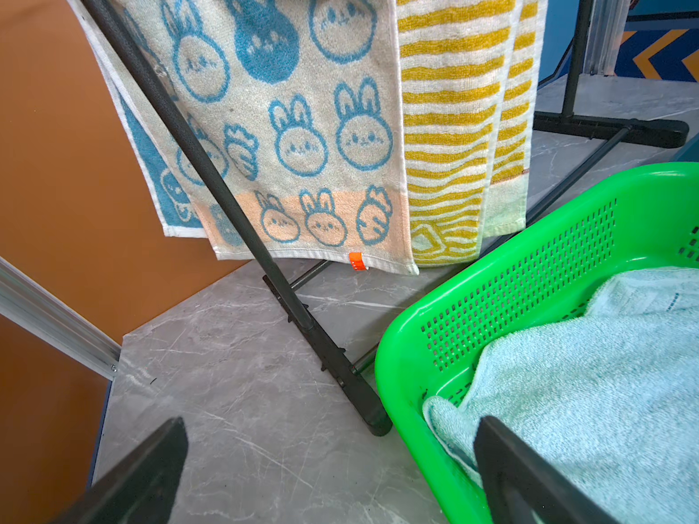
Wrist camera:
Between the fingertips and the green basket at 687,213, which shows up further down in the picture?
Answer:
In the picture, the fingertips appear further down.
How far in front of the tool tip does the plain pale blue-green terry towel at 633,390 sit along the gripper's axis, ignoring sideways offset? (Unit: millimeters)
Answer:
Around 99 millimeters to go.
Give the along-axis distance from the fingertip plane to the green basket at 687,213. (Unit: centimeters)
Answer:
I'd say 22.8 centimeters.
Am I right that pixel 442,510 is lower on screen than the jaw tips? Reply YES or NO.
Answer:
YES.
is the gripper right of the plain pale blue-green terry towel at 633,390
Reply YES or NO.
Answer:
NO
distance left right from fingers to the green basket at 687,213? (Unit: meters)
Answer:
Just about 0.355 meters right.
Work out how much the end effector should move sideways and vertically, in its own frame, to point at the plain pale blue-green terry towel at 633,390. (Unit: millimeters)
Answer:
The gripper should go 225 millimeters right and 93 millimeters down.
